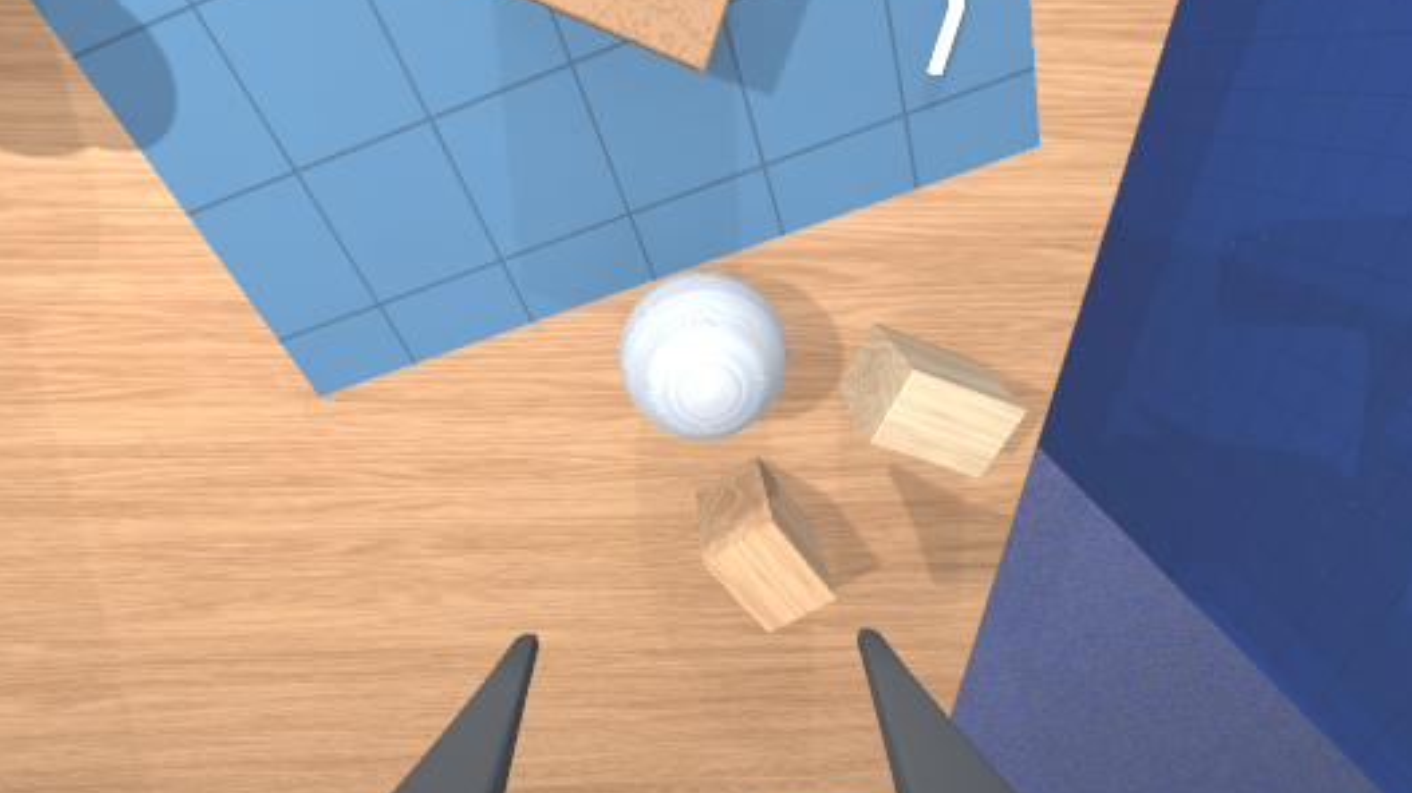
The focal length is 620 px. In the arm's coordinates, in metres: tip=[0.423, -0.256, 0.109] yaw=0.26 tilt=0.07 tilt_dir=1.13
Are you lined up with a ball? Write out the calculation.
Ball: pixel (703, 354)
Spot straight below the gripper: (681, 384)
Error right in the image ≈ 0.007 m
Error up in the image ≈ 0.008 m
Image right, in the arm's axes = (cos(yaw), sin(yaw)) = (cos(0.26), sin(0.26)) = (0.966, 0.257)
Image up, in the arm's axes = (-sin(yaw), cos(yaw)) = (-0.257, 0.966)
Move = error right · image right + error up · image up = 0.007 · (0.966, 0.257) + 0.008 · (-0.257, 0.966) = (0.005, 0.010) m
Target = tip + move = (0.423, -0.256) + (0.005, 0.010) = (0.428, -0.246) m
Length of the move = √(0.005² + 0.010²) = 0.011 m
Lined up (within 0.02 m)? 0.011 < 0.02, so yes
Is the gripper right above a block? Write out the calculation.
Block: pixel (762, 547)
Spot straight below the gripper: (681, 384)
Error right in the image ≈ 0.029 m
Error up in the image ≈ -0.076 m
Image right, in the arm's axes = (cos(yaw), sin(yaw)) = (cos(0.26), sin(0.26)) = (0.966, 0.257)
Image up, in the arm's axes = (-sin(yaw), cos(yaw)) = (-0.257, 0.966)
Move = error right · image right + error up · image up = 0.029 · (0.966, 0.257) + (-0.076) · (-0.257, 0.966) = (0.048, -0.066) m
Target = tip + move = (0.423, -0.256) + (0.048, -0.066) = (0.471, -0.322) m
Length of the move = √(0.048² + (-0.066)²) = 0.082 m
Lined up (within 0.02 m)? 0.082 ≥ 0.02, so no
